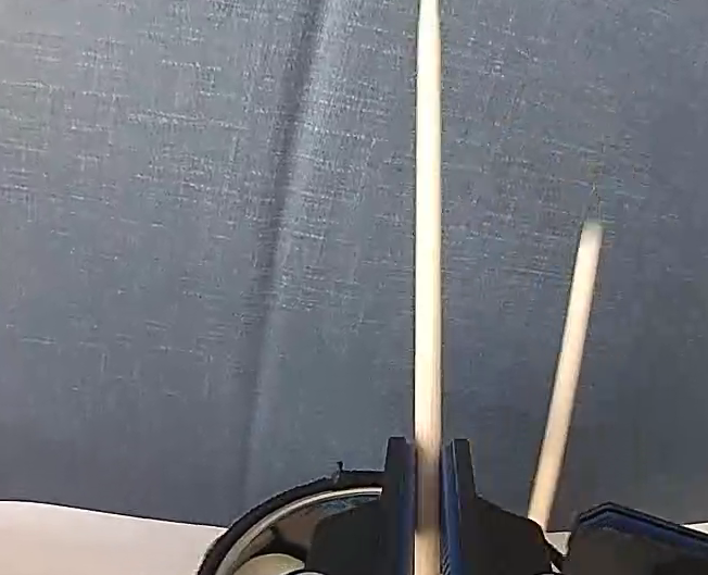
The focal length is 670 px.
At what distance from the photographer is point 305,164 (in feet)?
0.740

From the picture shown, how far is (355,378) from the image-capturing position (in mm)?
283

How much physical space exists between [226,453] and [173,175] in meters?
0.139

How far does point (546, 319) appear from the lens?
0.901 ft

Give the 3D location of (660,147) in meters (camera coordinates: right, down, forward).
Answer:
(0.119, -0.055, 0.237)

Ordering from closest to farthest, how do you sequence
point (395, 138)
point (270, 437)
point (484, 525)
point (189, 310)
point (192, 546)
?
point (484, 525) < point (395, 138) < point (189, 310) < point (270, 437) < point (192, 546)

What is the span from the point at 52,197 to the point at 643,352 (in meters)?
0.263

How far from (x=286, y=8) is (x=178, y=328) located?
0.129 m

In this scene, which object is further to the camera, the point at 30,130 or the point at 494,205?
the point at 494,205

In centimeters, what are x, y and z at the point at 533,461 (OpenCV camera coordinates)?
(9.1, 9.0, 32.7)

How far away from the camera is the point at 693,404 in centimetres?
32.1

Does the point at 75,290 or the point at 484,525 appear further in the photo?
the point at 75,290

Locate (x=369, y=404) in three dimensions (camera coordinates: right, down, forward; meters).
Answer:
(0.007, 0.052, 0.292)

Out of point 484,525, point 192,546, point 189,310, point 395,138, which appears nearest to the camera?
point 484,525

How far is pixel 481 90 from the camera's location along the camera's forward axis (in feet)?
0.716

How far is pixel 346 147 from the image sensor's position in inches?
8.81

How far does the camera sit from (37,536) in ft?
0.986

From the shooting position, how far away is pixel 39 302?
0.798 ft

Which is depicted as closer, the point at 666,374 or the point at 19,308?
the point at 19,308

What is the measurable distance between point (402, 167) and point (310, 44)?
5.5 centimetres

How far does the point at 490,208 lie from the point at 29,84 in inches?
6.70

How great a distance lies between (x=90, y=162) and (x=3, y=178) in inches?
1.39

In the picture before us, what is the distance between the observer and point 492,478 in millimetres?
331
